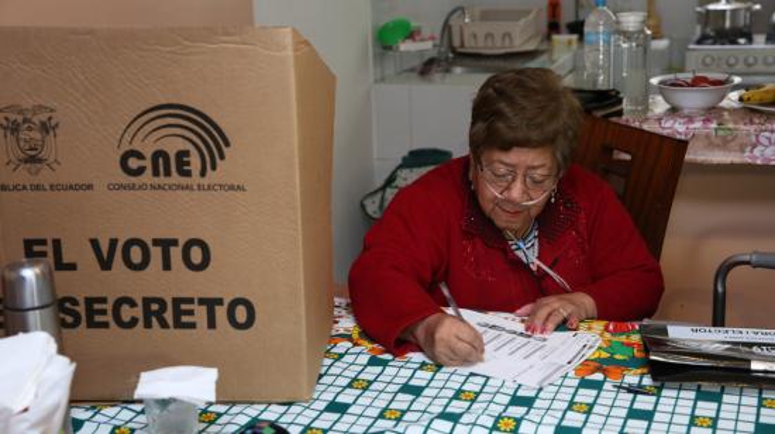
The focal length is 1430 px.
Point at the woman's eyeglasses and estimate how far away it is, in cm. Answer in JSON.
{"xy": [512, 176], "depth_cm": 273.1}
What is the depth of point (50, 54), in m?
2.104
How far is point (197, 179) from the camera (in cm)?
213.6
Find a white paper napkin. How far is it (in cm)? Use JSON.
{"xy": [179, 383], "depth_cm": 198.9}
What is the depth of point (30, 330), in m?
1.939
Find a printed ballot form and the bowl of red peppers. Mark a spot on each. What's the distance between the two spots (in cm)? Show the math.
Printed ballot form: at (526, 350), depth ≈ 240.2 cm
Bowl of red peppers: at (695, 89), depth ≈ 354.0 cm
Offset across the image ≈ 75.7 cm
Depth offset = 354.0 − 240.2 = 113.8 cm
Total distance = √(offset across the image² + depth offset²) = √(75.7² + 113.8²) = 136.7 cm
